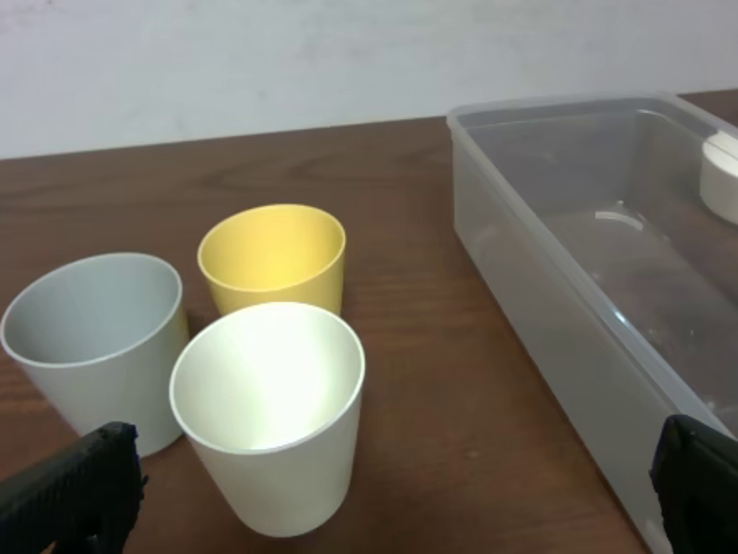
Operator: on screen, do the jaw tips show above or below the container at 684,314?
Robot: below
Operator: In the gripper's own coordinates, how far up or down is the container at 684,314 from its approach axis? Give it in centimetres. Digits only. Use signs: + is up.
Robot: -11.8
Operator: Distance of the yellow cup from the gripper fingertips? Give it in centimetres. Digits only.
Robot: 23.4
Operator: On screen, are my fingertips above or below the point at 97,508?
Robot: above
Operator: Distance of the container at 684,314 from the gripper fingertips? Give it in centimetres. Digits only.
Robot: 32.7
